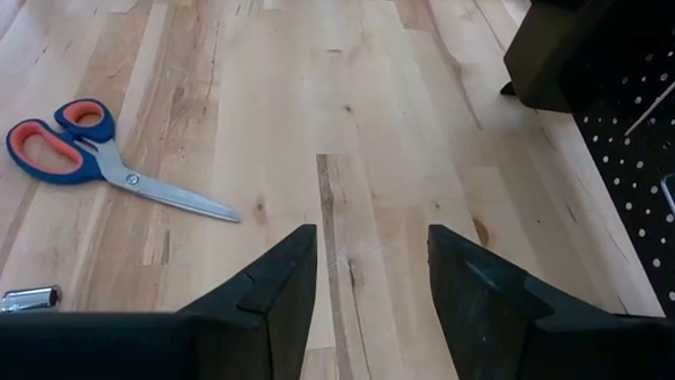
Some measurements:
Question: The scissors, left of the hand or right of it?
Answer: left

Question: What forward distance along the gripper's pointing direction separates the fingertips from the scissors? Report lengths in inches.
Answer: 7.6

